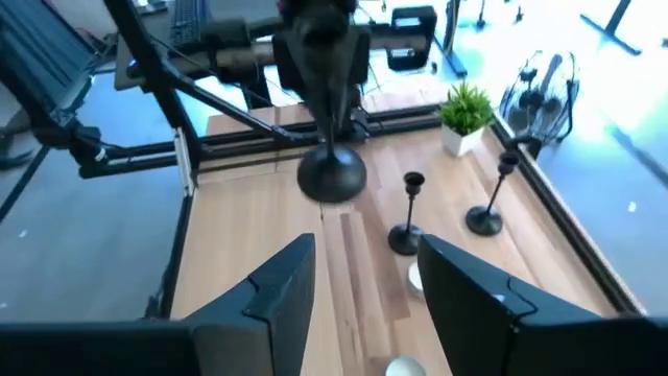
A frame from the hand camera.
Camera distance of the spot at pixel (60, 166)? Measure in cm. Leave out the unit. 202.0
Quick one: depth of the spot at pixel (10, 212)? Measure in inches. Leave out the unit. 70.4
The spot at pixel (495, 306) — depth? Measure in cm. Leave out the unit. 6.3
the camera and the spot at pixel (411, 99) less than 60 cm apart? no
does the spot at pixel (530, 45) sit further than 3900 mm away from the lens no
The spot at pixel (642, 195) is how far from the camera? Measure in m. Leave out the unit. 1.723
